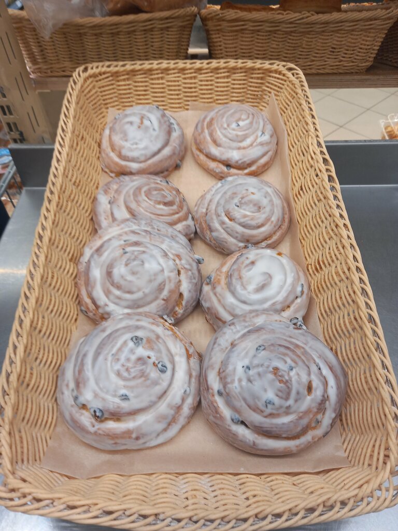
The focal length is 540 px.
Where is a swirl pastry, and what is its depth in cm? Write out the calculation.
Pixel: (270, 385)
Opposite edges: (208, 346), (333, 424)
Size in pixels = √((333 − 208)² + (424 − 346)²) = 147 px
Physical size ≈ 14.4 cm
Distance = focal length × physical size ÷ size in pixels = 540 × 14.4 ÷ 147 = 52.9 cm
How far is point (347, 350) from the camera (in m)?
0.57
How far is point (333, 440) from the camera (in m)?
0.55
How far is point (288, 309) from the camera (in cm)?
61.1
